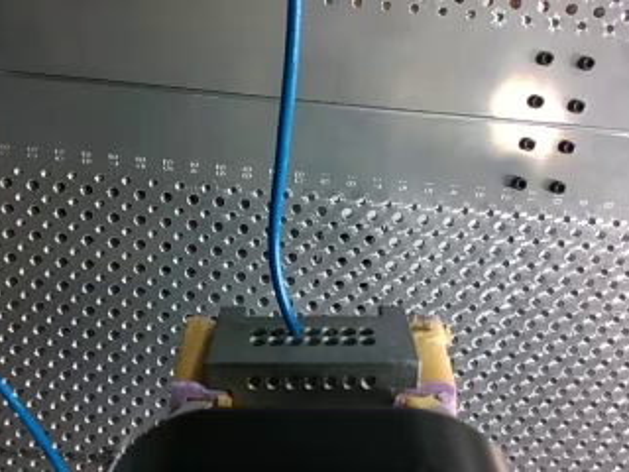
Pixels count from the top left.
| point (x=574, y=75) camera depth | 441 millimetres. |
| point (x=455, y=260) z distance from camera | 482 millimetres. |
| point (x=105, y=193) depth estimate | 458 millimetres. |
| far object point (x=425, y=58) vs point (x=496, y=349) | Point (x=496, y=349). |
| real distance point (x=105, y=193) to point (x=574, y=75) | 363 millimetres. |
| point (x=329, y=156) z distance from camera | 454 millimetres. |
